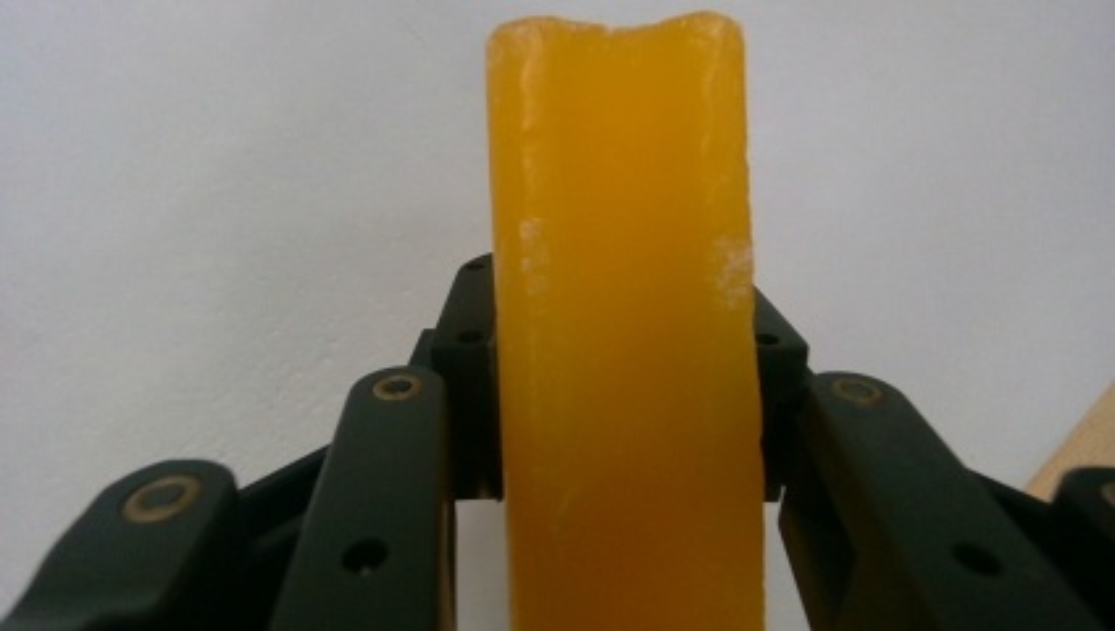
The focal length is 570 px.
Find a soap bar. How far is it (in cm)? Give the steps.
Position in the image: (616, 127)
Edge pixels: (497, 330), (752, 320)
Size in pixels = √((752 - 497)² + (330 - 320)²) = 255 px
Actual size ≈ 3.3 cm
Distance from the camera = focal length × actual size / size in pixels = 570 × 3.3 / 255 = 7.4 cm
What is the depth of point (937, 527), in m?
0.054
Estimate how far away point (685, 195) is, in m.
0.073
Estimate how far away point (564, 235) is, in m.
0.073
